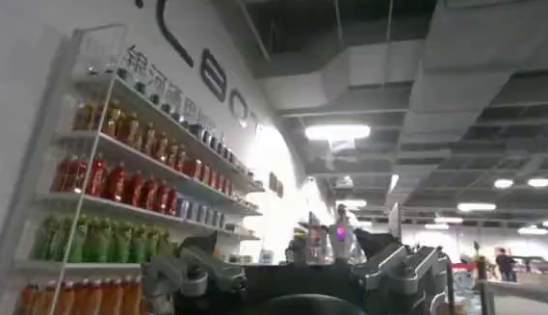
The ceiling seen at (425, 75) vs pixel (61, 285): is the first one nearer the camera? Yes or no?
No
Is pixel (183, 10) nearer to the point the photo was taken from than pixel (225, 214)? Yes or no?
Yes
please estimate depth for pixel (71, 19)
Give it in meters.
Approx. 1.81 m
